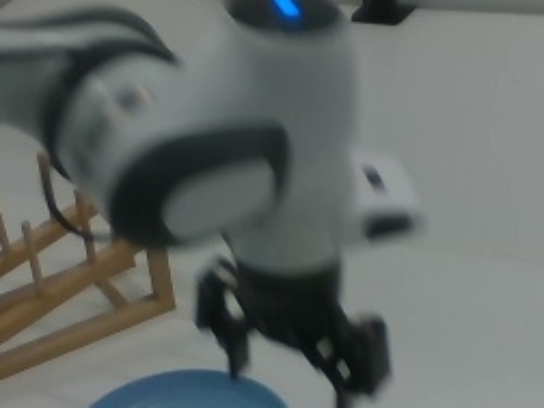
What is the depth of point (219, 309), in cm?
98.0
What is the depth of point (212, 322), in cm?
96.9
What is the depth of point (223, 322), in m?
0.973
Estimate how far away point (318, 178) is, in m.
0.793
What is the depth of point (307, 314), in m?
0.875
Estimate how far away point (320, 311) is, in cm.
88.0
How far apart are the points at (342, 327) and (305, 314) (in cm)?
3.5
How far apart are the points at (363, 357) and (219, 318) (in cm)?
13.1
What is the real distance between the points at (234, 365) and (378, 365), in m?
0.127
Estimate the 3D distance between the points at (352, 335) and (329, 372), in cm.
3.7
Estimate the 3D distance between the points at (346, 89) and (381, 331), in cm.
19.8
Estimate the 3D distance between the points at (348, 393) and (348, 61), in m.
0.266
